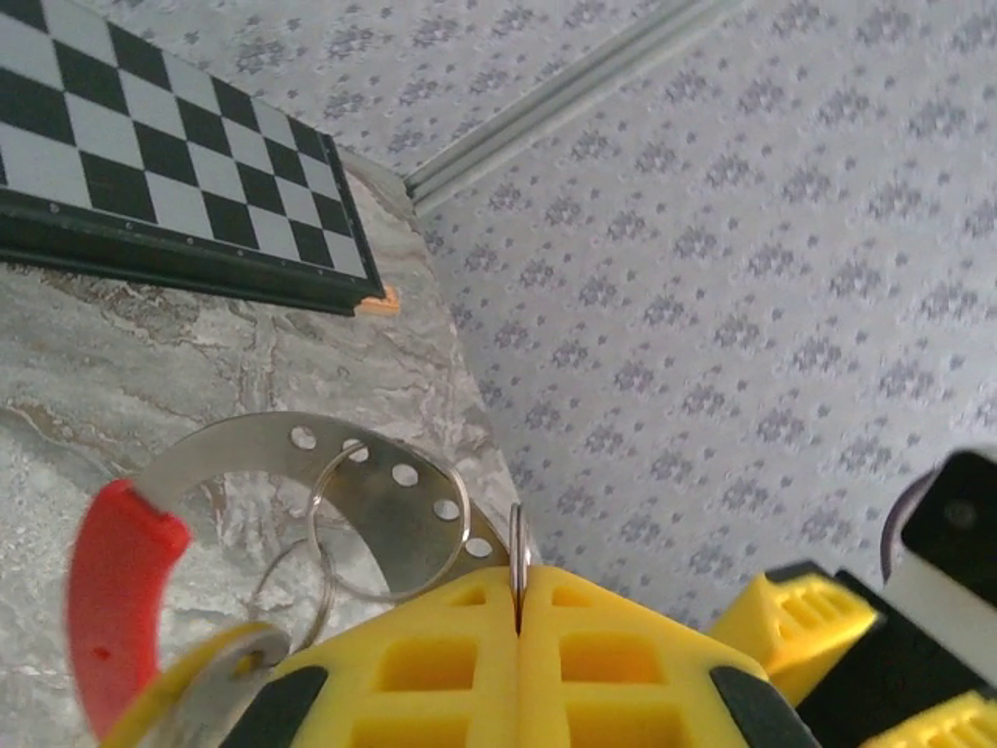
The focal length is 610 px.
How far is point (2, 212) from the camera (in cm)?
29.9
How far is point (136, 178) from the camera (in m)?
0.376
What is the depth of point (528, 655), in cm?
6.5
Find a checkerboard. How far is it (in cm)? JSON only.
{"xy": [136, 151], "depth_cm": 38.5}
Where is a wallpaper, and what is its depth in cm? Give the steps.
Location: (722, 289)
Edge pixels: (711, 31), (711, 617)
Span in the image = 617 - 31 = 586 px
Real span ≈ 68.4 cm
Distance from the camera = focal length * real span / span in the image = 610 * 68.4 / 586 = 71.2 cm
